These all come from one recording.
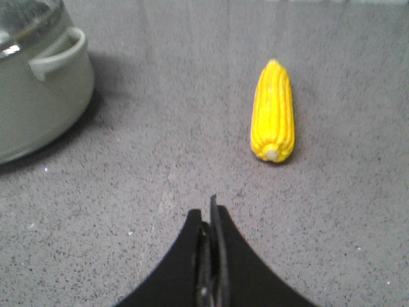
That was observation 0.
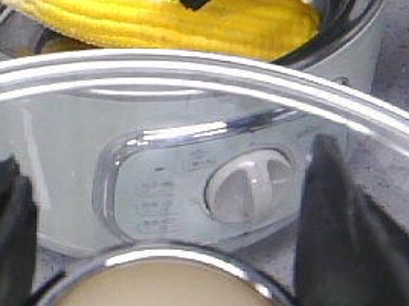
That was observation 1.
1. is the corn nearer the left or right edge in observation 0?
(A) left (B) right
(B)
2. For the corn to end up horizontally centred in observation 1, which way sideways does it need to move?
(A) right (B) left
(A)
